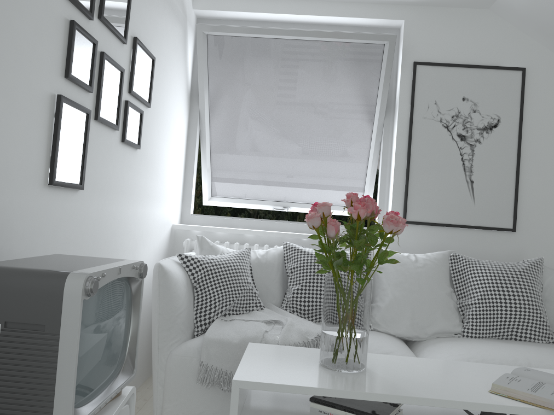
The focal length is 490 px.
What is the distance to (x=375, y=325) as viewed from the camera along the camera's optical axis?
8.51 feet

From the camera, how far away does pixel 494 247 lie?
3.15 m

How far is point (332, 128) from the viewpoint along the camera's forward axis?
3.44m

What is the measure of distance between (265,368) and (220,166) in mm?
2264

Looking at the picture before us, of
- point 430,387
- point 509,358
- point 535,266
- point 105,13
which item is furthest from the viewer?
point 535,266

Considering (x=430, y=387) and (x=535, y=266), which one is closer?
(x=430, y=387)

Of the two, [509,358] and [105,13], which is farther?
[509,358]

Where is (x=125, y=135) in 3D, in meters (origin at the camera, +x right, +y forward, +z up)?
(-0.69, 2.22, 0.33)

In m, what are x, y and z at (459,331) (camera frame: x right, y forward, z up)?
(0.96, 2.55, -0.65)

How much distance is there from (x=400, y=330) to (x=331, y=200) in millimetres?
1378

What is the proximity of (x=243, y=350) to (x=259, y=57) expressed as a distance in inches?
78.1

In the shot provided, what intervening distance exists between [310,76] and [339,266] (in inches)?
78.6

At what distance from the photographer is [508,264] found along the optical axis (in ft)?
8.92

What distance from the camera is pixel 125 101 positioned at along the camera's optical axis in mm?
2224

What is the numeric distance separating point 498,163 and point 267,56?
1670mm

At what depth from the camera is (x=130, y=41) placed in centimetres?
223

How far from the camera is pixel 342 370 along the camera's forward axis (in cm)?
159

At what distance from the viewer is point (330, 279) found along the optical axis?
1.63 meters

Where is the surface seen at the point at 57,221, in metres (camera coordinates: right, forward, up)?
(-0.77, 1.69, -0.05)

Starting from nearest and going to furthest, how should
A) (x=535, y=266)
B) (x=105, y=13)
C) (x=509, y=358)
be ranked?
(x=105, y=13), (x=509, y=358), (x=535, y=266)

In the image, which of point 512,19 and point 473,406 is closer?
point 473,406

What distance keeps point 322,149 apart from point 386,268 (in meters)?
1.13

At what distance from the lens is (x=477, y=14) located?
3.20m
